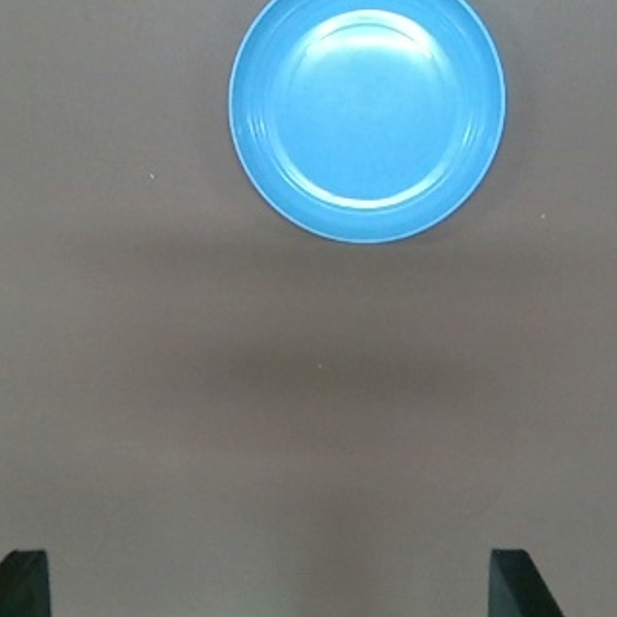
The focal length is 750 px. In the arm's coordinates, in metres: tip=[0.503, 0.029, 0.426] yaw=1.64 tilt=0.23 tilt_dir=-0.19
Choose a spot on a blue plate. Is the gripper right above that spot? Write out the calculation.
Blue plate: at (365, 78)
Spot straight below the gripper: (337, 194)
Gap right in the picture ≈ 0.022 m
Gap up in the picture ≈ 0.085 m
Picture right, in the arm's axes = (cos(yaw), sin(yaw)) = (cos(1.64), sin(1.64)) = (-0.069, 0.998)
Picture up, in the arm's axes = (-sin(yaw), cos(yaw)) = (-0.998, -0.069)
Move = gap right * picture right + gap up * picture up = 0.022 * (-0.069, 0.998) + 0.085 * (-0.998, -0.069) = (-0.086, 0.016) m
Target = tip + move = (0.503, 0.029) + (-0.086, 0.016) = (0.417, 0.045) m
Length of the move = sqrt((-0.086)^2 + 0.016^2) = 0.087 m
Lined up (within 0.02 m)? 0.087 >= 0.02, so no
